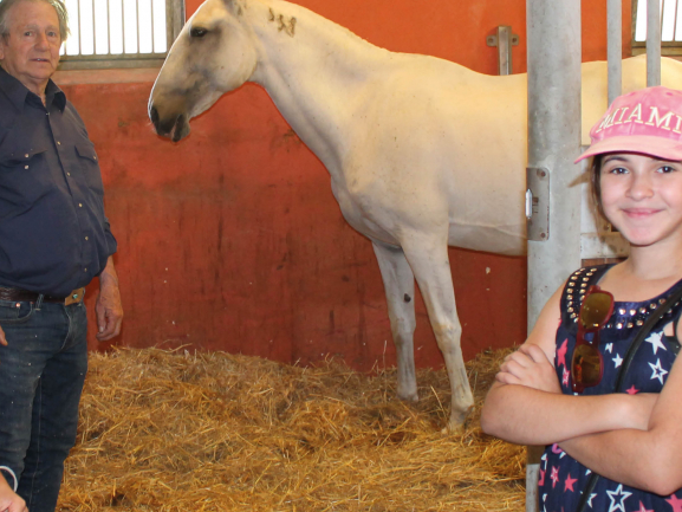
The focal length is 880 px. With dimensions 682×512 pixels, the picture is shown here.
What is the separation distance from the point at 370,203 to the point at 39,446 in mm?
1994

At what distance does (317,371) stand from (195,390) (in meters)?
0.78

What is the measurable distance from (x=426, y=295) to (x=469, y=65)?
5.46 ft

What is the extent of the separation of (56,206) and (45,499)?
0.95m

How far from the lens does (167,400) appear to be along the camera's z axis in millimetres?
4353

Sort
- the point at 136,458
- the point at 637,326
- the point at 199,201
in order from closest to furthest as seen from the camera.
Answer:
the point at 637,326 < the point at 136,458 < the point at 199,201

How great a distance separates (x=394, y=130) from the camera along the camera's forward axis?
4.10 meters

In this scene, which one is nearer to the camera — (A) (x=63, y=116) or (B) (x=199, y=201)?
(A) (x=63, y=116)

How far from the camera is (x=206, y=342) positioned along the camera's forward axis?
16.6 feet

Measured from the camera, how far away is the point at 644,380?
4.47ft

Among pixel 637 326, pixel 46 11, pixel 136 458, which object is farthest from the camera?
pixel 136 458

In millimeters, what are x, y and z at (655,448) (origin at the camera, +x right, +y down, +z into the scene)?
(410, 255, 1261)

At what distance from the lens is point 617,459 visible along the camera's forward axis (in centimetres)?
130

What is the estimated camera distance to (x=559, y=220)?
1820mm

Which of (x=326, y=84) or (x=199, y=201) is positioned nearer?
(x=326, y=84)

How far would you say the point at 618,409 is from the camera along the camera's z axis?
1.31 meters

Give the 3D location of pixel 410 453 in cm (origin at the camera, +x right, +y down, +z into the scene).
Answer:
(29, 84, 390)

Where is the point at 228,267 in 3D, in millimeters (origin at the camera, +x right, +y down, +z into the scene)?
(-646, 68, 5035)

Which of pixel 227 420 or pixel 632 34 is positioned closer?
pixel 227 420

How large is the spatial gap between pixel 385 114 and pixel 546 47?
7.71ft

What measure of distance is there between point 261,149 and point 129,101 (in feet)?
2.62

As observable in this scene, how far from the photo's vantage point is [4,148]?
2.35m

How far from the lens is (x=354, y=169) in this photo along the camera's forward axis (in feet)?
13.6
